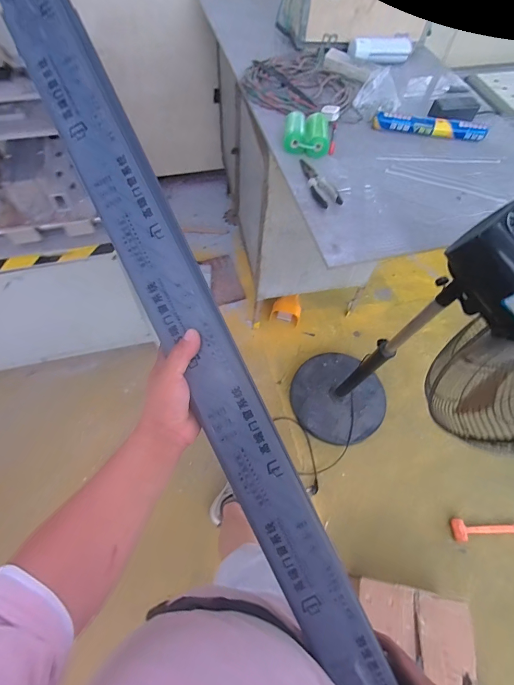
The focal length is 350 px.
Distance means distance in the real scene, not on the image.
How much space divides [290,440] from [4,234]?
1221 millimetres

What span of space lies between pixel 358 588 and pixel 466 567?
55.6 cm

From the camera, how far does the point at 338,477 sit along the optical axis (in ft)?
4.66

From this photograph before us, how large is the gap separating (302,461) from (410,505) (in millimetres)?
446

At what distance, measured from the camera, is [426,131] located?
38.19 inches

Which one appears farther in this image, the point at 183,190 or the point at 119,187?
the point at 183,190

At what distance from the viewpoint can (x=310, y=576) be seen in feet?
1.29

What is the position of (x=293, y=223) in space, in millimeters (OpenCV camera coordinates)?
(122, -397, 1166)

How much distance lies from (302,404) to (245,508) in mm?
1136

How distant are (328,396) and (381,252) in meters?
0.88

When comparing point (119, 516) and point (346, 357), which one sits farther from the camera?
point (346, 357)

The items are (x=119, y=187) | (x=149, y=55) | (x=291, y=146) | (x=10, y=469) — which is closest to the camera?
(x=119, y=187)

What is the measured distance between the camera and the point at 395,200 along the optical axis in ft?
2.75

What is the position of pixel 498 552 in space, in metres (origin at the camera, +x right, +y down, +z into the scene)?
(0.938, 0.816, 1.358)

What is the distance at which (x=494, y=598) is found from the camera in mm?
1342

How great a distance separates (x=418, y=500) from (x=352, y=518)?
0.28m

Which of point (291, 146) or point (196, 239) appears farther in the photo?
point (196, 239)

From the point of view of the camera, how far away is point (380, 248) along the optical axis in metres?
0.76

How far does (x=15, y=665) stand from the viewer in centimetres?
26.2

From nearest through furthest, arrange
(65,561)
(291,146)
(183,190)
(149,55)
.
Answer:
(65,561), (291,146), (149,55), (183,190)

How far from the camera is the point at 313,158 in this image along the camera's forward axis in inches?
35.24

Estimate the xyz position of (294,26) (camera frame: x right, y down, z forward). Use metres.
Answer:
(0.120, -1.014, 1.124)

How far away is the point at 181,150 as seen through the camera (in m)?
2.02
